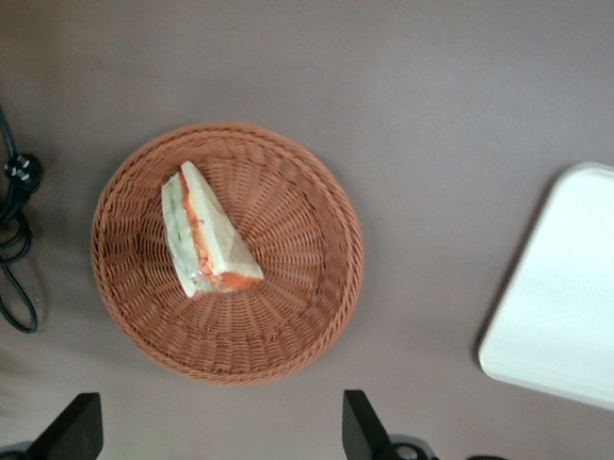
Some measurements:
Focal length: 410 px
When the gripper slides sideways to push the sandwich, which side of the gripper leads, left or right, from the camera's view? left
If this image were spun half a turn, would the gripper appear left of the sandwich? yes
